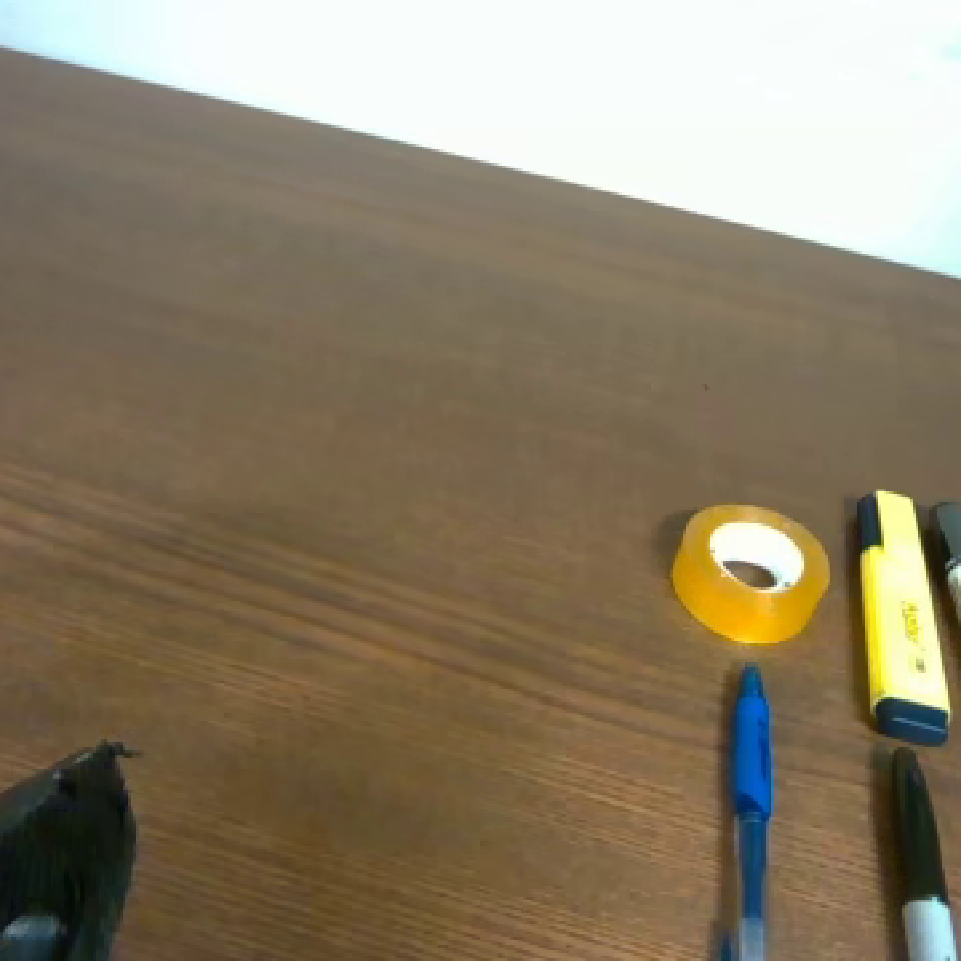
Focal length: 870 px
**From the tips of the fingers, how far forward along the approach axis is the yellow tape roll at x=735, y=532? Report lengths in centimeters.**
22.1 centimeters

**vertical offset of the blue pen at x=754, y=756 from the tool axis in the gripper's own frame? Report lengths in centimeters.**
down: 11.6 centimeters

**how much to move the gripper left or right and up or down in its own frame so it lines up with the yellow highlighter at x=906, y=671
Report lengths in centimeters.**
right: 11.8 centimeters / down: 11.2 centimeters

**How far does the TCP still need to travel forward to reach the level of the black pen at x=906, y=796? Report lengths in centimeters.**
13.1 centimeters

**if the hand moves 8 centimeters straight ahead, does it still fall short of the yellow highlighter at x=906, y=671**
yep

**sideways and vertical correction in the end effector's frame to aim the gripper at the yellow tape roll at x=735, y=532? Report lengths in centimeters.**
right: 6.6 centimeters / down: 8.5 centimeters

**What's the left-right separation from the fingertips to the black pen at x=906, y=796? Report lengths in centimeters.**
right: 10.7 centimeters

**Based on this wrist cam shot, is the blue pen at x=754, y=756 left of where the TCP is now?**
nope

